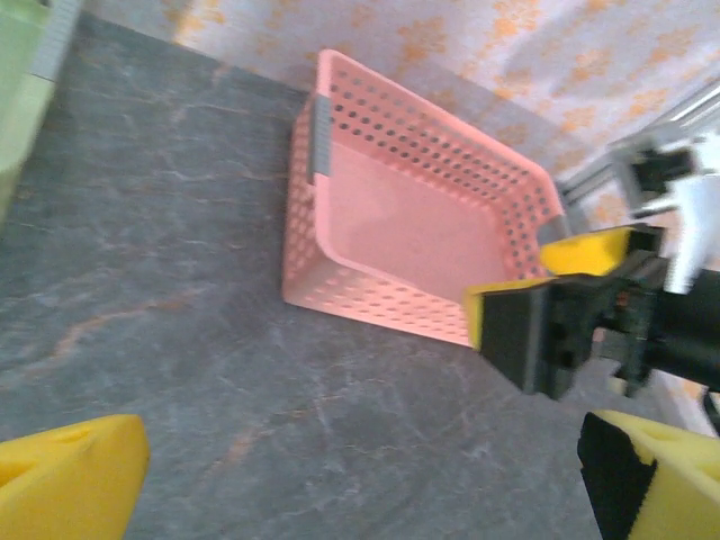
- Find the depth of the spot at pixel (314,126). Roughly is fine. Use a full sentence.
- Looking through the camera, the spot at pixel (314,126) is about 31 centimeters away.
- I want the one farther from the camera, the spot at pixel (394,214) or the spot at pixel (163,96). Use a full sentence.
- Looking at the spot at pixel (394,214) and the spot at pixel (163,96), the one further back is the spot at pixel (394,214).
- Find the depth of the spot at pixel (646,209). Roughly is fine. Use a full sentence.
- Seen from the camera, the spot at pixel (646,209) lies at a depth of 21 centimeters.
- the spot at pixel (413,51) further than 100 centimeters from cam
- No.
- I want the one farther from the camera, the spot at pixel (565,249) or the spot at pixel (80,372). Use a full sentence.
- In terms of distance to the camera, between the spot at pixel (565,249) and the spot at pixel (80,372) the larger belongs to the spot at pixel (565,249).
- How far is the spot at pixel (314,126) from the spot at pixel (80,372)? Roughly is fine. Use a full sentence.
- The segment joining the spot at pixel (314,126) and the spot at pixel (80,372) has a length of 21 centimeters.
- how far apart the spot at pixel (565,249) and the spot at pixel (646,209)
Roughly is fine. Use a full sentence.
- The segment joining the spot at pixel (565,249) and the spot at pixel (646,209) has a length of 11 centimeters.
